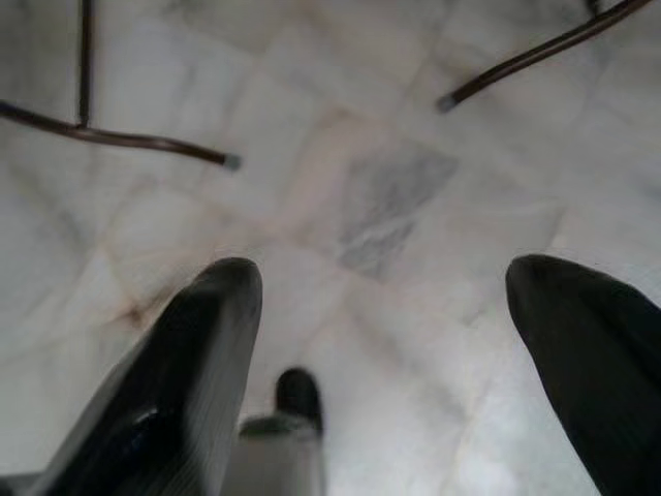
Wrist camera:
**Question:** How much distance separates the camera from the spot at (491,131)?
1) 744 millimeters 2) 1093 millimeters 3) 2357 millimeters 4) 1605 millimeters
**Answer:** 1

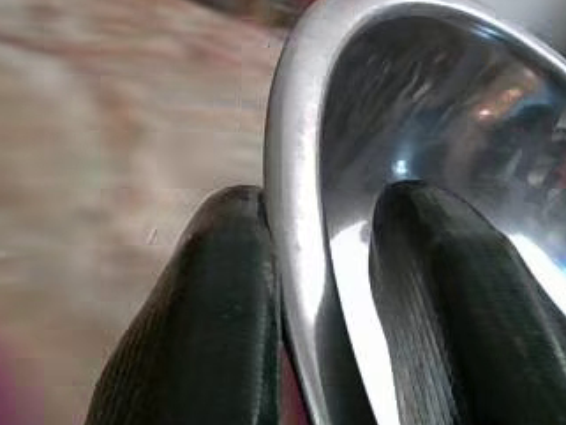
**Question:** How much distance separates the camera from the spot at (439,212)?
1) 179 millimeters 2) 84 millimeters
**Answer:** 2

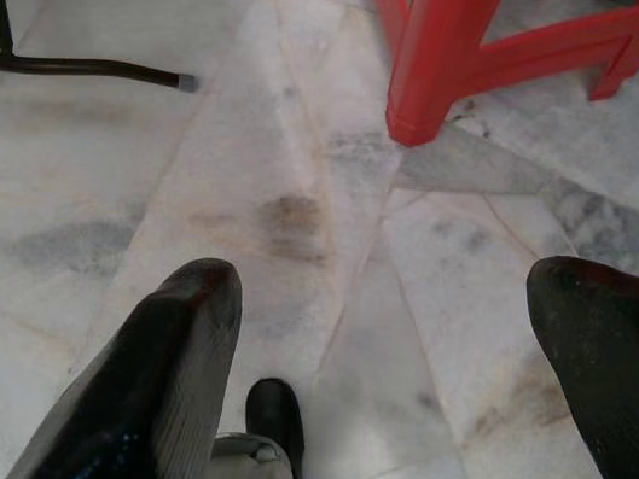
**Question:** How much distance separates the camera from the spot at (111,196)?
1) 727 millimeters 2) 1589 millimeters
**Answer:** 1

